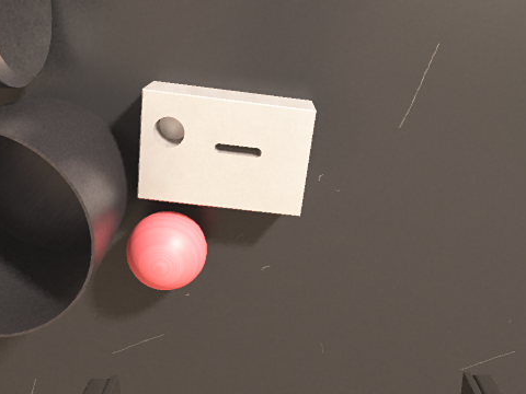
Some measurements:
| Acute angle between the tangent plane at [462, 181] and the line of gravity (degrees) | 90 |
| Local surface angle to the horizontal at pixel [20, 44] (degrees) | 90 |
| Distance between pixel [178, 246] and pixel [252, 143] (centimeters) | 6.1 |
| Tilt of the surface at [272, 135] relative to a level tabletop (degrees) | 0 |
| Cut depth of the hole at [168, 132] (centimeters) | 1.6 |
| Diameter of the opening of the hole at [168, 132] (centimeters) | 1.4 |
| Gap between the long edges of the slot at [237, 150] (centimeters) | 0.5 |
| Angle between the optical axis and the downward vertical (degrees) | 20 |
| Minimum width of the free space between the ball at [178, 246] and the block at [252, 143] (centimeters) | 0.9 |
